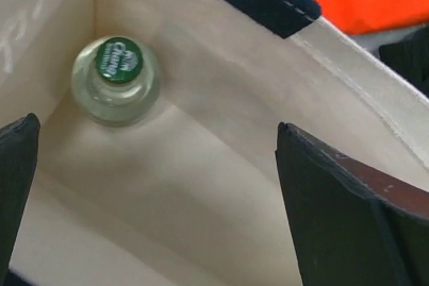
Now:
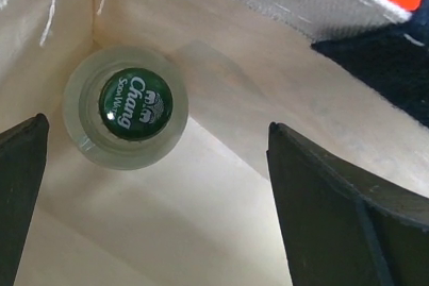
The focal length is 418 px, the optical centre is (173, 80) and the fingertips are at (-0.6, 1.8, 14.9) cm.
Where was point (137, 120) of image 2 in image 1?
[120, 69]
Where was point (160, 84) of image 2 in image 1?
[134, 46]
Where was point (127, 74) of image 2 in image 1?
[112, 40]
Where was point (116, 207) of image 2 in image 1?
[120, 177]
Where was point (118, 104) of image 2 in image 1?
[107, 59]
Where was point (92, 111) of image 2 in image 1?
[92, 74]
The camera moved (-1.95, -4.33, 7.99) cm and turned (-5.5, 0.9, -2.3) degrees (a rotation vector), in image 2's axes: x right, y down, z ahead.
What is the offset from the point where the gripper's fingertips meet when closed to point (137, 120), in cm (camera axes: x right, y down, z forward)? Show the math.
Match in image 1: (120, 69)
Lens distortion: small
Without the rotation = (120, 69) rotated by (5.5, -0.9, 2.3) degrees = (114, 26)
Parallax in y = 26 - 120 = -94 px
Pixels from centre = 26 - 80 = -54 px
Depth = (focal length * move down - pixels from centre * move ahead) / parallax = (418 * (-4.33) - (-54) * 7.99) / (-94) = (-1809.94 - (-431.46)) / (-94) = -1378.48 / (-94) = 14.7 cm
Right of the camera = (x - centre x) * depth / focal length = (137 - 173) * 14.7 / 418 = -1.3 cm
Down from the camera = (y - centre y) * depth / focal length = (120 - 80) * 14.7 / 418 = 1.4 cm
From the fingertips = (right, down, depth) - fingertips = (-1.3, 1.4, 14.7) - (-0.6, 1.8, 14.9) = (-0.7, -0.4, -0.2) cm
Would the fingertips close on that exact spot? yes
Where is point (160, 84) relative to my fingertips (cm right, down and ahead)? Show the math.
Match in image 1: (134, 46)
Lens distortion: small
Without the rotation = (134, 46) rotated by (5.5, -0.9, 2.3) degrees = (129, 3)
Parallax in y = 3 - 84 = -81 px
Pixels from centre = 3 - 80 = -77 px
Depth = (focal length * move down - pixels from centre * move ahead) / parallax = (418 * (-4.33) - (-77) * 7.99) / (-81) = (-1809.94 - (-615.23)) / (-81) = -1194.71 / (-81) = 14.7 cm
Right of the camera = (x - centre x) * depth / focal length = (160 - 173) * 14.7 / 418 = -0.5 cm
Down from the camera = (y - centre y) * depth / focal length = (84 - 80) * 14.7 / 418 = 0.1 cm
From the fingertips = (right, down, depth) - fingertips = (-0.5, 0.1, 14.7) - (-0.6, 1.8, 14.9) = (0.1, -1.7, -0.2) cm
Would the fingertips close on that exact spot? maybe
